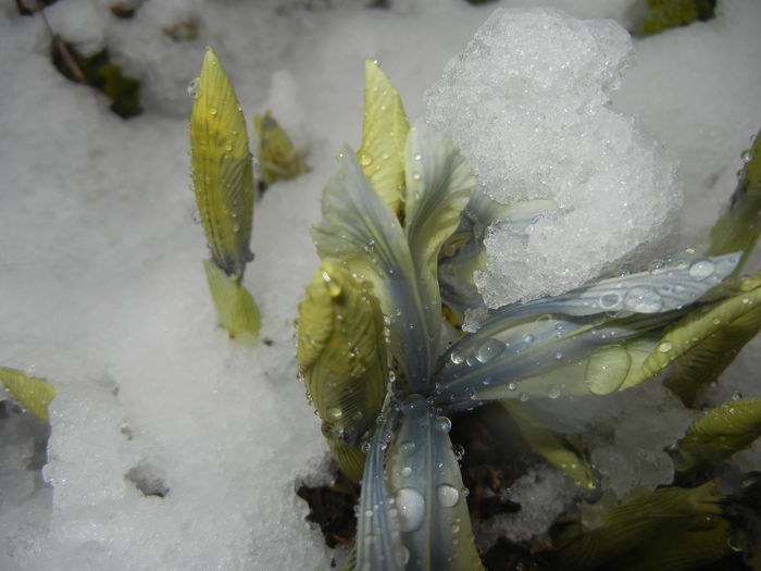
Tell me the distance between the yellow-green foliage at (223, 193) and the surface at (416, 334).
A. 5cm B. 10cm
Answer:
A. 5cm
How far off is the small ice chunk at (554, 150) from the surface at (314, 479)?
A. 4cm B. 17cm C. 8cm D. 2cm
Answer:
C. 8cm
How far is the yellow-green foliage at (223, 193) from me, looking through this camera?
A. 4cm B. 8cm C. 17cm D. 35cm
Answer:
C. 17cm
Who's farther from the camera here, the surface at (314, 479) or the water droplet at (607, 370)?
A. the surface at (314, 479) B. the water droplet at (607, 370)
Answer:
A. the surface at (314, 479)
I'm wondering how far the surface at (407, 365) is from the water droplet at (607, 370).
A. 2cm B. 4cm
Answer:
B. 4cm
